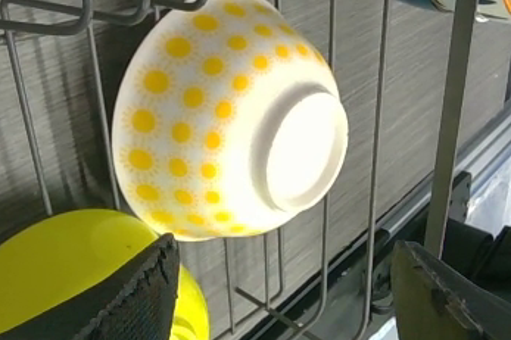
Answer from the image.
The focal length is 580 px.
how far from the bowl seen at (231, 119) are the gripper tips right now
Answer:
3.4 inches
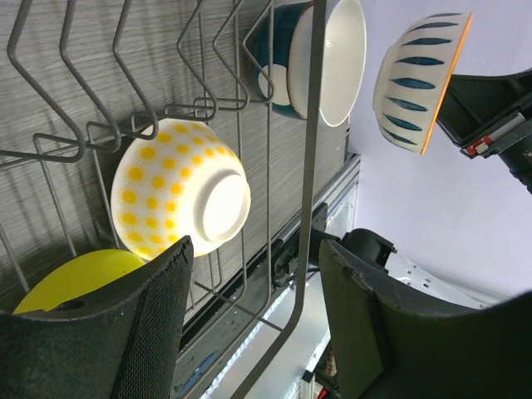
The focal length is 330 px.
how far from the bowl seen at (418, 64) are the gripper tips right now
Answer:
6.9 inches
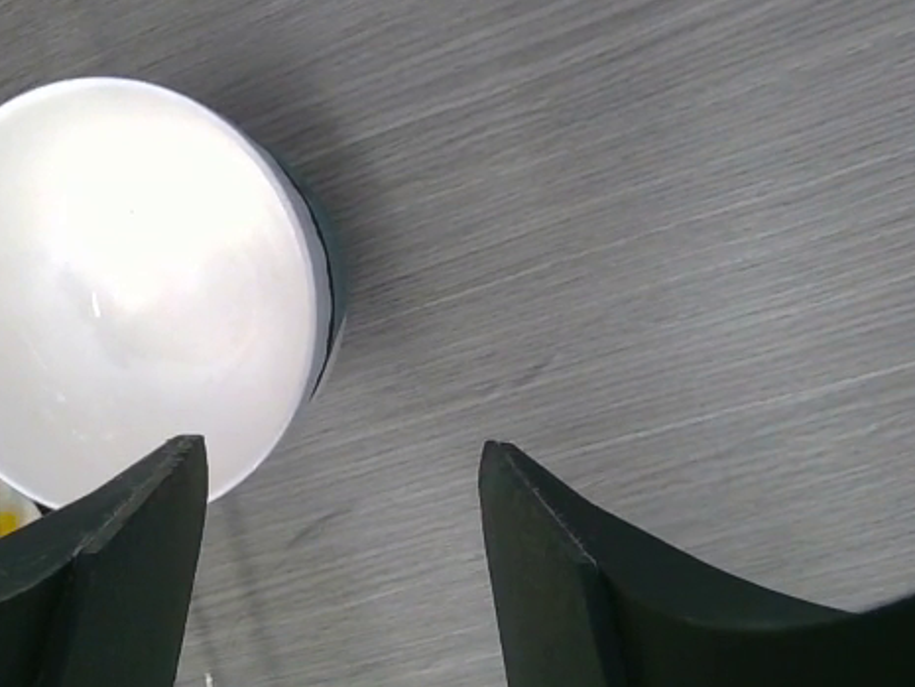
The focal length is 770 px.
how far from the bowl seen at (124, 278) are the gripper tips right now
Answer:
5.5 inches
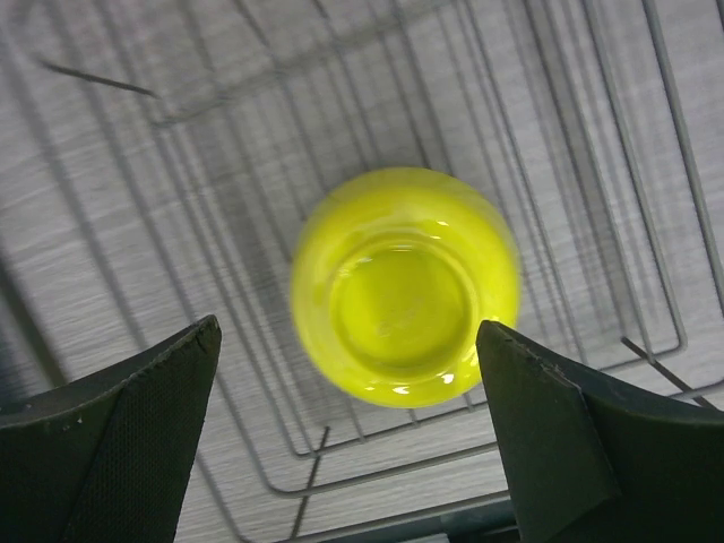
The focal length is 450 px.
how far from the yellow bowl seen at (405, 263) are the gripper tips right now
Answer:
1.4 inches
